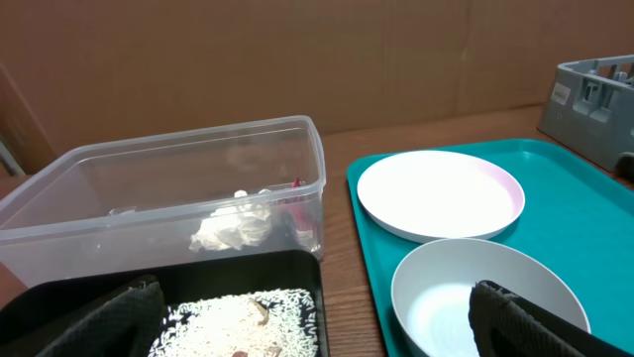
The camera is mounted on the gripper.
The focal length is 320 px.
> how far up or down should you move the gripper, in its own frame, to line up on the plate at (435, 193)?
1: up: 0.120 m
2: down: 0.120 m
2
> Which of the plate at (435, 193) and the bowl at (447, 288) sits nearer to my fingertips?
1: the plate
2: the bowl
2
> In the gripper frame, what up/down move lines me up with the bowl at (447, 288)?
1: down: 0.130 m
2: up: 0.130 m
1
